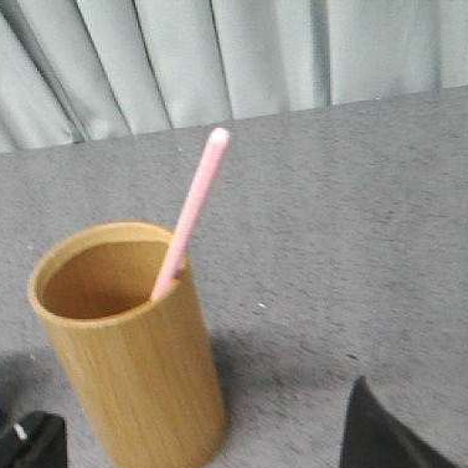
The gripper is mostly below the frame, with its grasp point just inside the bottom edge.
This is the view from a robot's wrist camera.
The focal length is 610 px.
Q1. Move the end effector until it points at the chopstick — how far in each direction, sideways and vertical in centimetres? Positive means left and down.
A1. [0.3, -0.7]

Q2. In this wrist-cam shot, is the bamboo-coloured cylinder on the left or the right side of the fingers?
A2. left

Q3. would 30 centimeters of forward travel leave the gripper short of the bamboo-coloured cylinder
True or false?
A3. False.

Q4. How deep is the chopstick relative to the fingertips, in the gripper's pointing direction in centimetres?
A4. 15.4

